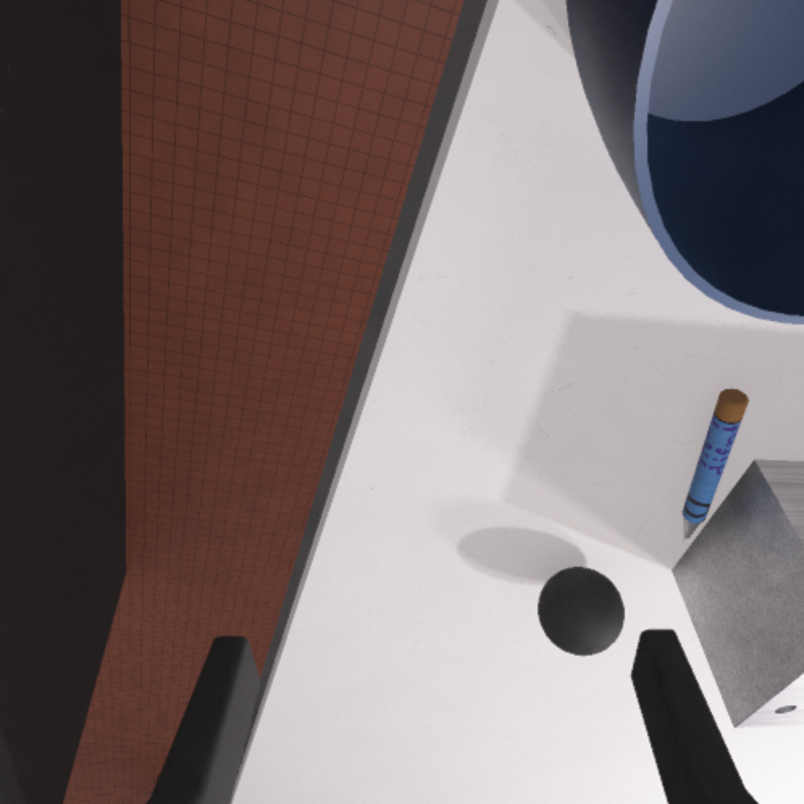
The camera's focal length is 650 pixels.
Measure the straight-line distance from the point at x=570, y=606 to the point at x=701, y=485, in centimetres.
8cm

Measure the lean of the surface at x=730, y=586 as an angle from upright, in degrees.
0°

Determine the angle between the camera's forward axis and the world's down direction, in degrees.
44°

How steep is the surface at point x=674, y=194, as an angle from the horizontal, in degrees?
85°

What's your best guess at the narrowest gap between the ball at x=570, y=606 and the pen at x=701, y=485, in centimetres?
4cm

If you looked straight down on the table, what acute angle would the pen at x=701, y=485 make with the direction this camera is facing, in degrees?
3°

